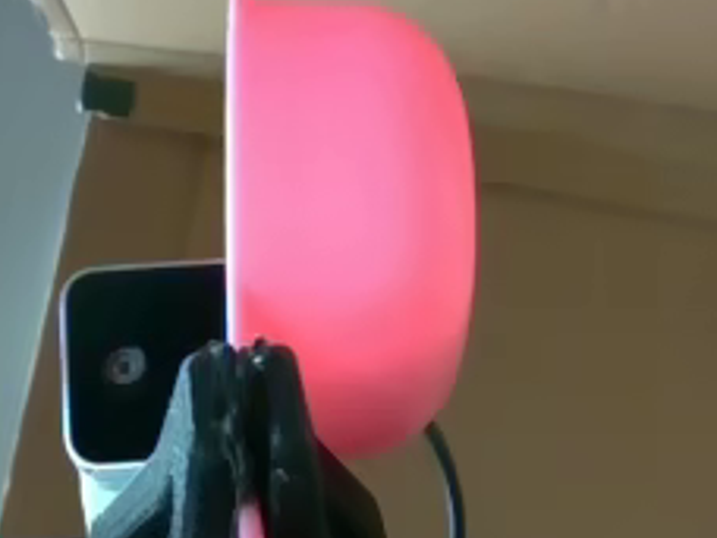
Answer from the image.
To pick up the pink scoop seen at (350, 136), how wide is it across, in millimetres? About 33 millimetres across.
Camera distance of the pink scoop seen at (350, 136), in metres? 0.135 metres from the camera.
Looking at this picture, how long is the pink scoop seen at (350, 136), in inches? It's about 2.5 inches long.
